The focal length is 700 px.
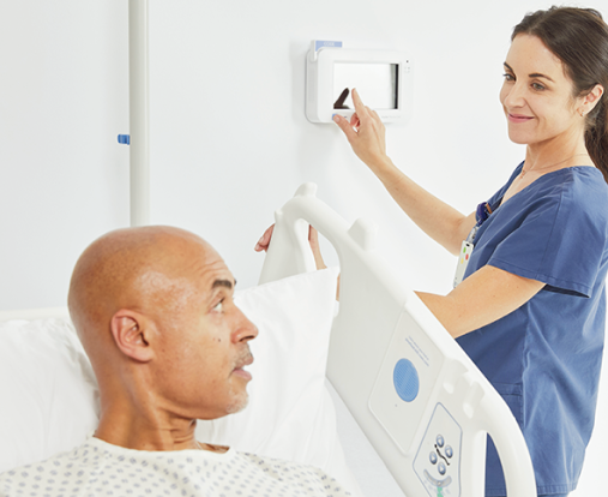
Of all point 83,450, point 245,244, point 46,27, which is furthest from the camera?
point 245,244

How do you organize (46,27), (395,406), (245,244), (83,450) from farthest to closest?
1. (245,244)
2. (46,27)
3. (395,406)
4. (83,450)

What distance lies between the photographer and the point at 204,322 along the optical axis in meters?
0.92

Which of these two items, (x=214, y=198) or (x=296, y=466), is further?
(x=214, y=198)

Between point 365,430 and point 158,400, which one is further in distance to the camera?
point 365,430

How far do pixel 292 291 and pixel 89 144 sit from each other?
57 cm

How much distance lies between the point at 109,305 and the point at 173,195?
2.34ft

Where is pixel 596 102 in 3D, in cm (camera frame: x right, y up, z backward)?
(57, 28, -135)

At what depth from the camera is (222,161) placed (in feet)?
5.29

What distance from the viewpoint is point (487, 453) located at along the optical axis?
1267mm

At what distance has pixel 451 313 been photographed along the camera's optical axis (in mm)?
1178

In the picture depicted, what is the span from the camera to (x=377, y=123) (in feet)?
5.47

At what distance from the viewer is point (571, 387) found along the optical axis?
4.39 ft

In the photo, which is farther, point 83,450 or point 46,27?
point 46,27

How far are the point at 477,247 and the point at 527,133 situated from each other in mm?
243

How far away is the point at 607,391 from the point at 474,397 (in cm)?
155

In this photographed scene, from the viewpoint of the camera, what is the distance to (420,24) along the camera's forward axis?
1773mm

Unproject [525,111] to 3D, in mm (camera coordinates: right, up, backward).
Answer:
(431, 267, -1357)

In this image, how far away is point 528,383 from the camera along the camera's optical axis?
127 centimetres

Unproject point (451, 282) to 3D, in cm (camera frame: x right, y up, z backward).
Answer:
(41, -10, -196)

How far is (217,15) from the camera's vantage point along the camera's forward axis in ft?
5.10

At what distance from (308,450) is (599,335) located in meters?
0.64

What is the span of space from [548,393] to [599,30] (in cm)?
68
